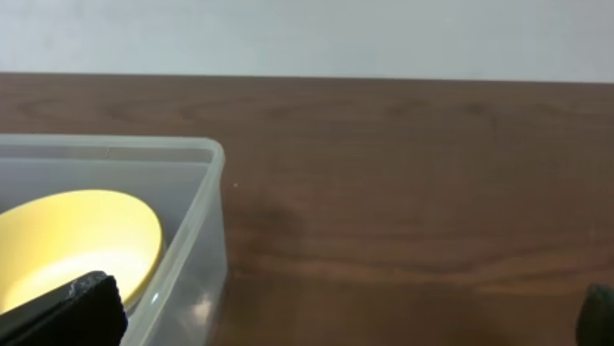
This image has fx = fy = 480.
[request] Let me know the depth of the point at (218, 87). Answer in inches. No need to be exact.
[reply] 24 inches
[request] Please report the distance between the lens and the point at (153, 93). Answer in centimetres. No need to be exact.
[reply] 60 centimetres
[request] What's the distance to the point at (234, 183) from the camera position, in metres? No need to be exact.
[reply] 0.43 metres
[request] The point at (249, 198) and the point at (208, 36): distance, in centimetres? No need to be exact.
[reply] 27 centimetres
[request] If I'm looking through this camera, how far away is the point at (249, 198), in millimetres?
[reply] 413 millimetres
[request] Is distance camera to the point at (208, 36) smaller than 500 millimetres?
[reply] No
